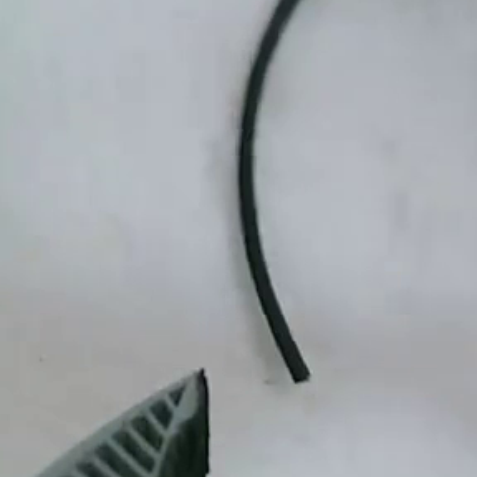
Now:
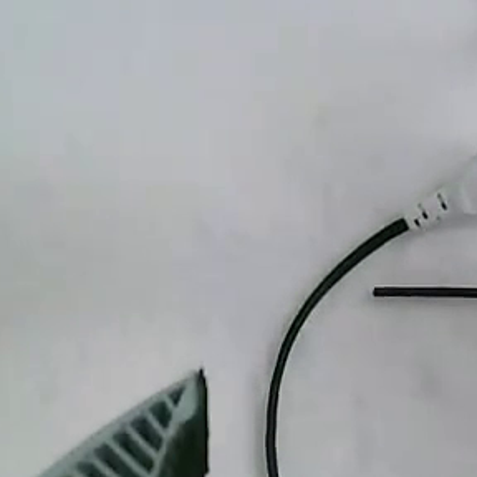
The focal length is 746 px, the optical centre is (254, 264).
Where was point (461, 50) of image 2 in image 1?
out of view
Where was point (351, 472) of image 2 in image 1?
[390, 263]
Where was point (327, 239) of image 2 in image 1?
out of view
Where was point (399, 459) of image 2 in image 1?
[466, 228]
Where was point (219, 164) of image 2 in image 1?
out of view
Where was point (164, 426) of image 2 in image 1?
on the gripper
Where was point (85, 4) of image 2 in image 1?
out of view
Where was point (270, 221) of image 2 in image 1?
out of view
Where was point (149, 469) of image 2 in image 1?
on the gripper
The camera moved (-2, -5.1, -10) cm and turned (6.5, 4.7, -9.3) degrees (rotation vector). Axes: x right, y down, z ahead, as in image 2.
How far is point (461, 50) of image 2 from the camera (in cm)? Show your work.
Match in image 1: out of view, so can't triangulate
Estimated depth: about 27.6 cm
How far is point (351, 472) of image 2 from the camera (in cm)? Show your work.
Match in image 1: (390, 263)
Lens distortion: small
With the camera's turn undone = (390, 263) rotated by (-6.5, -4.7, 9.3) degrees = (320, 364)
Disparity in y = 364 - 472 = -108 px
Pixels from centre = 364 - 264 = 100 px
Depth = (focal length * move down - pixels from centre * move ahead) / disparity = (746 * (-5.1) - 100 * (-10)) / (-108) = (-3804.6 - (-1000)) / (-108) = -2804.6 / (-108) = 26.0 cm
